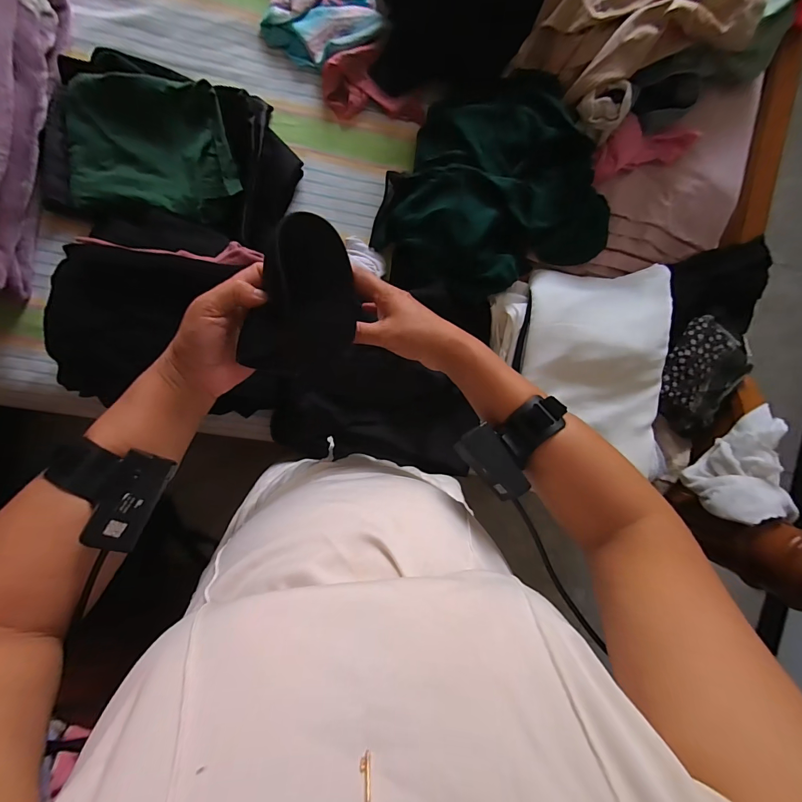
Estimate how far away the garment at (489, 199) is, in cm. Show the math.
Edge pixels: (373, 221), (609, 221)
Real size: about 39.4 cm
Apparent size = 609 - 373 = 236 px
Focal length: about 380 px
Depth = focal length * real size / apparent size = 380 * 39.4 / 236 = 63.4 cm
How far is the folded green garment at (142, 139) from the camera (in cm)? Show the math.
Edge pixels: (67, 154), (232, 154)
Real size: about 26.0 cm
Apparent size = 232 - 67 = 165 px
Depth = focal length * real size / apparent size = 380 * 26.0 / 165 = 59.9 cm
